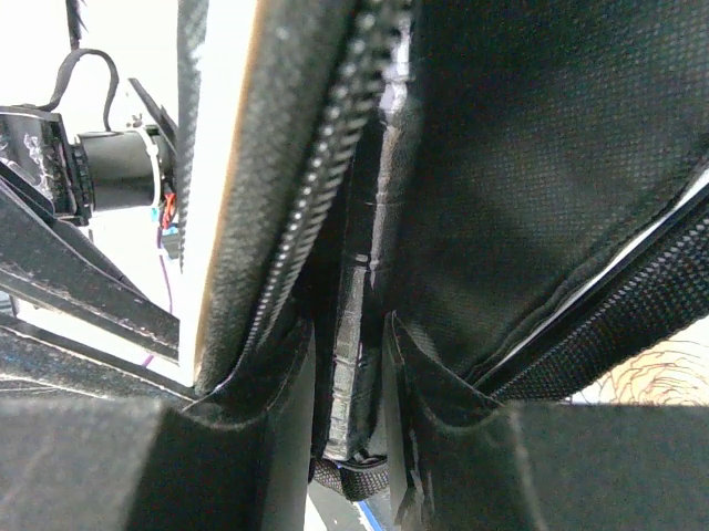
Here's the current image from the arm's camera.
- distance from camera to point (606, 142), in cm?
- Somewhere near 9.9 centimeters.
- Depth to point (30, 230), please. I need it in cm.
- Point (30, 230) sits about 7.8 centimeters away.
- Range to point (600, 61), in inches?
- Roughly 3.7 inches from the viewpoint.
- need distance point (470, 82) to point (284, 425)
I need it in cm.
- ~8.9 centimeters
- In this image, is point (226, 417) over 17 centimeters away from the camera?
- nope
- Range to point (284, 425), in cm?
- Its depth is about 7.7 centimeters.
